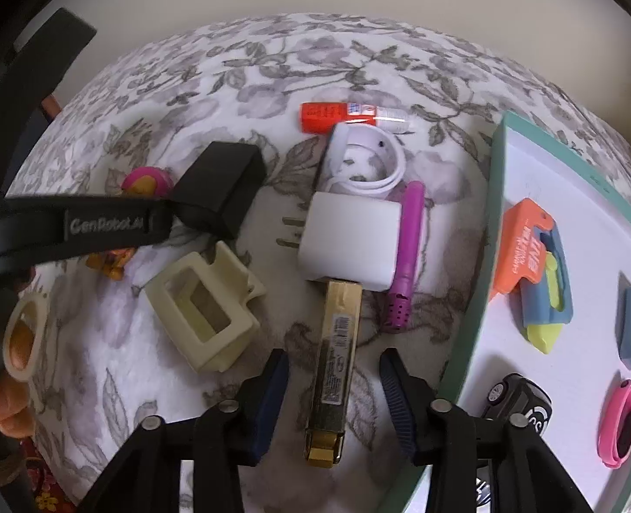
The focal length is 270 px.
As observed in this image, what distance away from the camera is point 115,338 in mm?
131

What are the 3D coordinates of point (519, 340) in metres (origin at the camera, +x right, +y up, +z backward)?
(0.111, -0.043, -0.108)

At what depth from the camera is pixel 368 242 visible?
0.113 metres

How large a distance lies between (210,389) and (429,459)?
10.8 cm

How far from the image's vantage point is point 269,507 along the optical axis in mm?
89

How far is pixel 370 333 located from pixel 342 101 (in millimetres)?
179

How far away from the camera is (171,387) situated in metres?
0.118

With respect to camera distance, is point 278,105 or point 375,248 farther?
point 278,105

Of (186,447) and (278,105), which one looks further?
(278,105)

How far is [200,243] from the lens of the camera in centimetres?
15.0

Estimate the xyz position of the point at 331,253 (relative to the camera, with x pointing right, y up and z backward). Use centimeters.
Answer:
(0.7, 0.1, -11.3)

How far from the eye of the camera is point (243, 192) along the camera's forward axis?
0.465 ft

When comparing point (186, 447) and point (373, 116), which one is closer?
point (186, 447)

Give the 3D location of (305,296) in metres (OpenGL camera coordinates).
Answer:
(-0.005, -0.020, -0.132)

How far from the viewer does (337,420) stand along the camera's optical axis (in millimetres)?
92

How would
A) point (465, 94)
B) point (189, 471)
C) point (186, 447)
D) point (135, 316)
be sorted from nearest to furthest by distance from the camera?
1. point (186, 447)
2. point (189, 471)
3. point (135, 316)
4. point (465, 94)

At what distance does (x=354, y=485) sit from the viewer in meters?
0.092

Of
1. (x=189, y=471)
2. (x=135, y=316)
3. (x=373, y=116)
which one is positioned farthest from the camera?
(x=373, y=116)

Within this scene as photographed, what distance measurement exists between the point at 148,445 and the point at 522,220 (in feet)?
0.617

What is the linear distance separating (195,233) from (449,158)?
0.175 metres

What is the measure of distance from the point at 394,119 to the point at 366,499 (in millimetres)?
226

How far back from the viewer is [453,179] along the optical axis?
154 millimetres
